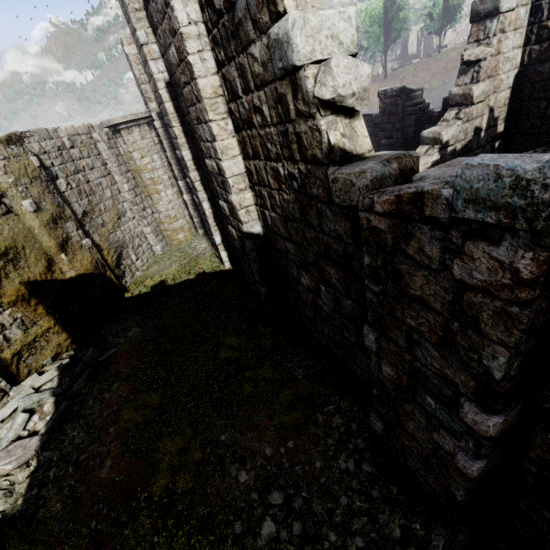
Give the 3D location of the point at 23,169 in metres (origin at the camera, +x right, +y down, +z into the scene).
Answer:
(-7.48, -3.13, 8.18)

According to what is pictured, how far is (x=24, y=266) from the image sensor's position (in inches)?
316

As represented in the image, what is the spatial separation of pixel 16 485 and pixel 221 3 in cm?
940

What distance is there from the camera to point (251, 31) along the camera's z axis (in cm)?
336

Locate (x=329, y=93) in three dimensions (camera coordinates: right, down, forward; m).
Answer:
(0.54, -1.78, 2.70)

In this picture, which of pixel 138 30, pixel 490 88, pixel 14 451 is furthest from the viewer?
pixel 490 88

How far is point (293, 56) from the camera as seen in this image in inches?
111

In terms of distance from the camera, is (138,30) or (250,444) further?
(138,30)

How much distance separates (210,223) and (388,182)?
8001 millimetres

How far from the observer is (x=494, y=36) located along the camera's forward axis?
7402 millimetres

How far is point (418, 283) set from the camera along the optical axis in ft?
6.93

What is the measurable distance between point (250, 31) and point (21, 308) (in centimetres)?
907

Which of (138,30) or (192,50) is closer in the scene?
(192,50)

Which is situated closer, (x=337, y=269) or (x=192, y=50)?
(x=337, y=269)

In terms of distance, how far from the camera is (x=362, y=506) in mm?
3850

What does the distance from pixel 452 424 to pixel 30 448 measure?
27.2ft

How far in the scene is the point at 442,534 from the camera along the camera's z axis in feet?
11.0

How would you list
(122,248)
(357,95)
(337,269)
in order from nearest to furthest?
(357,95), (337,269), (122,248)

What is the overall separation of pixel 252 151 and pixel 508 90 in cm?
911

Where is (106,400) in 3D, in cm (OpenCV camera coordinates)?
(-422, 317, 691)

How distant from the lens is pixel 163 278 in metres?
11.8

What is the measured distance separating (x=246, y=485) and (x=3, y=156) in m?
10.3

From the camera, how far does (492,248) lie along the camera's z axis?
1512 mm
